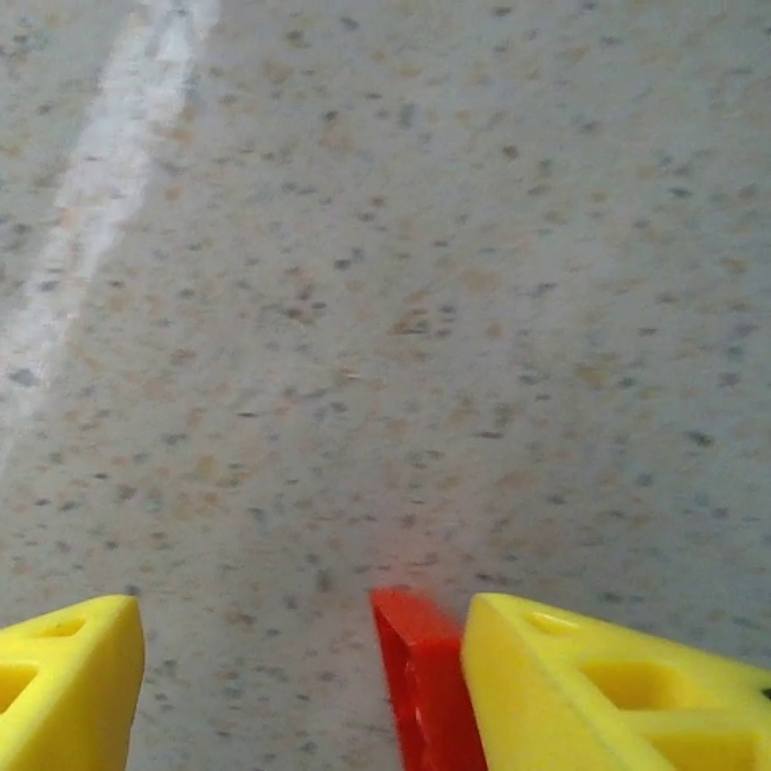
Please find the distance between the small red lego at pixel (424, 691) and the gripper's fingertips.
Something like 2.0 cm.
